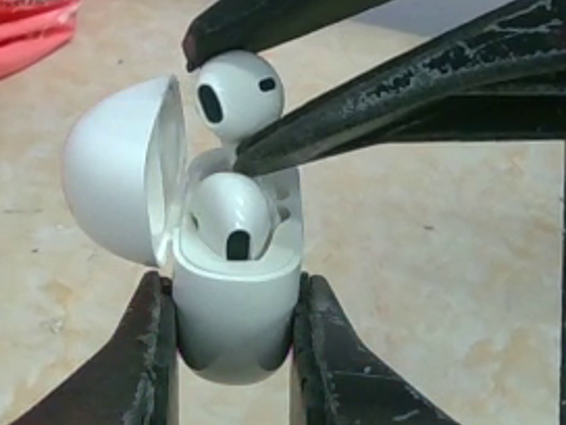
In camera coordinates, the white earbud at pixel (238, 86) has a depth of thirteen centimetres.
